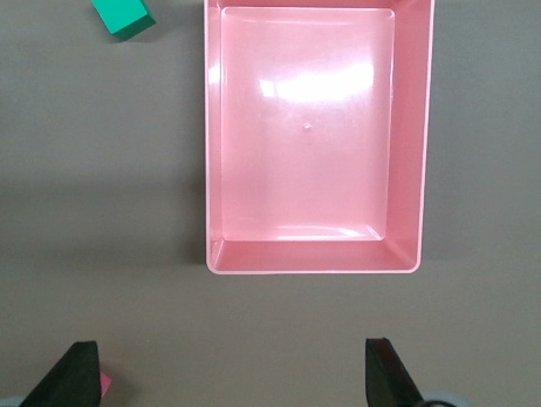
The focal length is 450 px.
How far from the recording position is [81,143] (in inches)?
22.45

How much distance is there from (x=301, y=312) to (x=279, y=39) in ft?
1.181

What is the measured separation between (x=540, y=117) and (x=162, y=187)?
49.9 cm

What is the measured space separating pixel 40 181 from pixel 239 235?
10.50 inches

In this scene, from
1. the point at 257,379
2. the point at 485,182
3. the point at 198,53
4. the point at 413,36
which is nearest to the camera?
the point at 413,36

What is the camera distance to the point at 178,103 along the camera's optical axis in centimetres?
56.5

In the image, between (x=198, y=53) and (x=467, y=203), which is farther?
(x=467, y=203)

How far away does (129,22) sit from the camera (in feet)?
1.631

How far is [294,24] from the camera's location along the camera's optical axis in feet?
1.805

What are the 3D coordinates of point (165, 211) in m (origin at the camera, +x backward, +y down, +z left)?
(-0.591, 0.010, 0.137)

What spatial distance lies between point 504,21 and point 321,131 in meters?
0.267

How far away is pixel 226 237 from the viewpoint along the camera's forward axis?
1.967 feet

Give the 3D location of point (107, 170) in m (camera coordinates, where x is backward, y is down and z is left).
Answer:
(-0.578, -0.043, 0.210)

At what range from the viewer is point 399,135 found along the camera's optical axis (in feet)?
1.819

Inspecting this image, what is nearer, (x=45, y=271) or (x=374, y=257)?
(x=374, y=257)

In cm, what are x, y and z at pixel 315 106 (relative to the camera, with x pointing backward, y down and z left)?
(-57.1, -12.4, -5.7)

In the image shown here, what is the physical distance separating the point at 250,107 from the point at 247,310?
27.1 centimetres

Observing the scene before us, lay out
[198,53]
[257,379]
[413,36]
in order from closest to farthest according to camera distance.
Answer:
[413,36], [198,53], [257,379]

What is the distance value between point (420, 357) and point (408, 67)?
0.395m

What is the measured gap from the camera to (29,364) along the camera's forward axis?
0.624m

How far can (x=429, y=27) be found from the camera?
0.466 meters

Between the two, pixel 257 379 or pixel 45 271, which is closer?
pixel 45 271

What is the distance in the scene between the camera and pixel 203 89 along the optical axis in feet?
1.848
